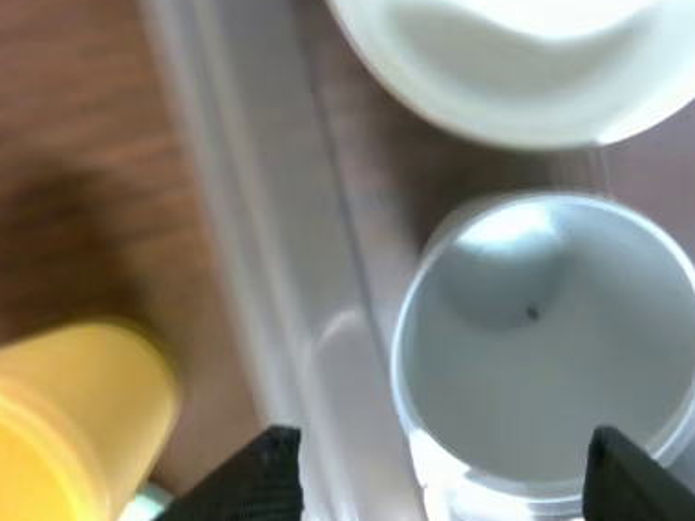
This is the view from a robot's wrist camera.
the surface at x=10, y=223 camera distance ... 23.6 cm
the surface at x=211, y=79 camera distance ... 21.7 cm
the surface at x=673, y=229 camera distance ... 20.9 cm
